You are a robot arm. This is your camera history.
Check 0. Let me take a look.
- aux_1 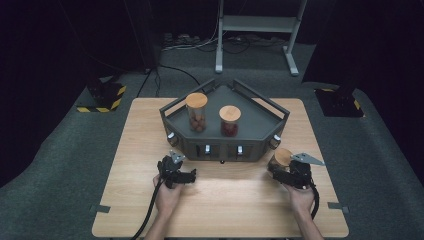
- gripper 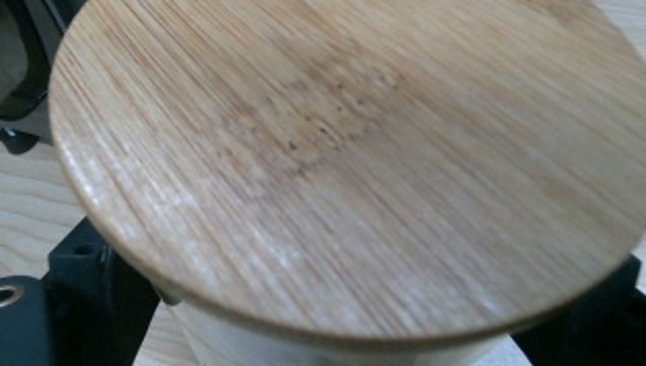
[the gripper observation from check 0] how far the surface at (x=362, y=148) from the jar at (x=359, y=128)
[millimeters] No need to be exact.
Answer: approximately 3 millimetres
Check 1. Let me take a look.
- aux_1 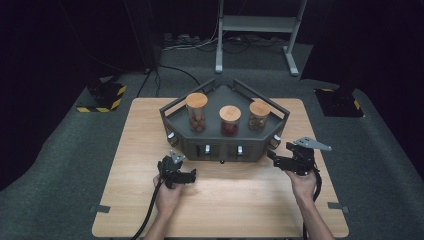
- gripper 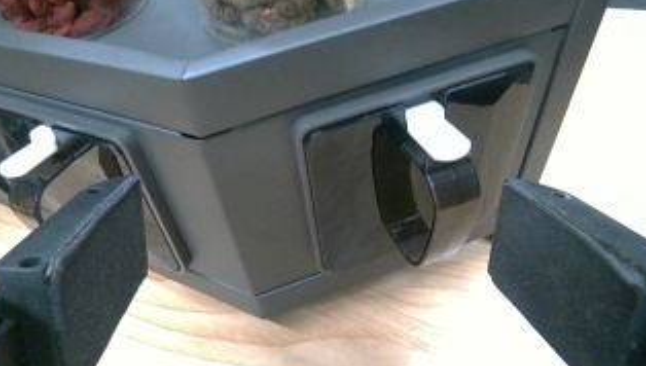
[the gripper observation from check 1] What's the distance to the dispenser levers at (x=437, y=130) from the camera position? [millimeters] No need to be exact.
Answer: approximately 140 millimetres
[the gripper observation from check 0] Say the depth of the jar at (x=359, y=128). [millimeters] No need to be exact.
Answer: approximately 56 millimetres
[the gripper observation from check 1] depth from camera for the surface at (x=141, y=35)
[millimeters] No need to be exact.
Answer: approximately 171 millimetres
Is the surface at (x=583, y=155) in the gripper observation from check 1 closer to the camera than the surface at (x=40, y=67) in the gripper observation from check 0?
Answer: no
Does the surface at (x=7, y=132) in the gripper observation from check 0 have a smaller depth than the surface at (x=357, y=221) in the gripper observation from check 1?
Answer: no
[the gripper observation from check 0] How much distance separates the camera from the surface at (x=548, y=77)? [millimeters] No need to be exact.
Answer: approximately 63 millimetres
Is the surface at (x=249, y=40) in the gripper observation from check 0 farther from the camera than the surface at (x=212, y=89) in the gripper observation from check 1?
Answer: no
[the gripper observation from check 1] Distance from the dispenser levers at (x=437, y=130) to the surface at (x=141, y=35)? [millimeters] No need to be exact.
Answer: approximately 120 millimetres
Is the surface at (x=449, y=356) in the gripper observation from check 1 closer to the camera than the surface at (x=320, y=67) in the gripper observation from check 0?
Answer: no
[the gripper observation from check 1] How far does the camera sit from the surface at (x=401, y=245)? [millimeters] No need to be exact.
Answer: approximately 184 millimetres
